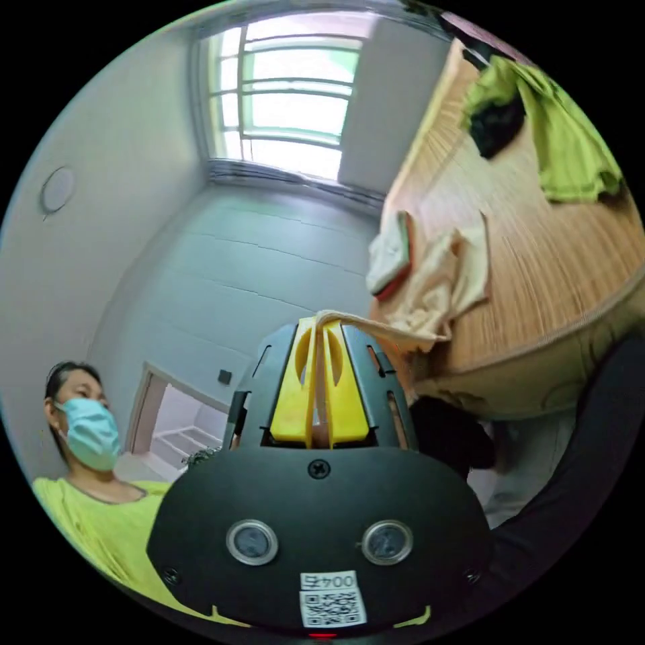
Tell me how far into the scene pixel (237, 417) sits, measured from the camera. Give it in inches. Number only. -> 2.5
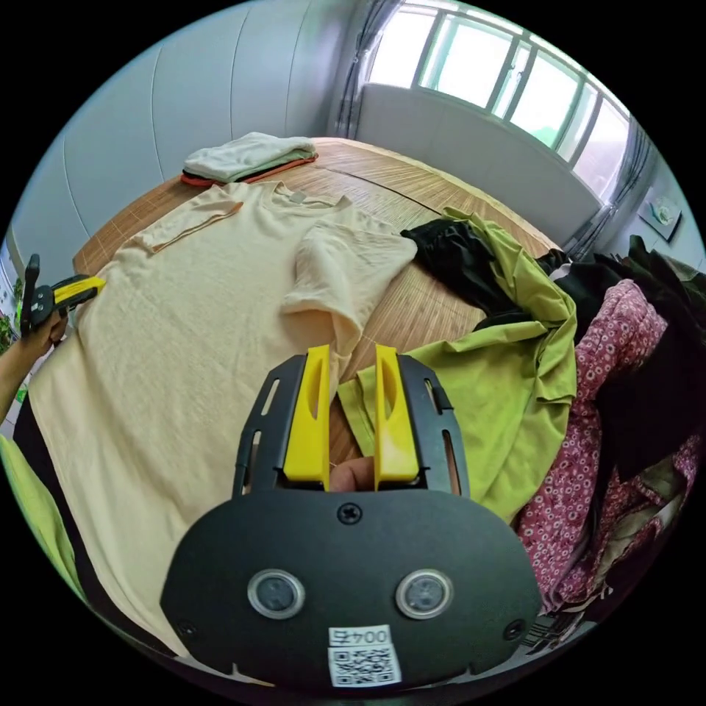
Tell me how far into the scene pixel (531, 280) sits, measured from the camera. Give it in inches. Number only. -> 10.2
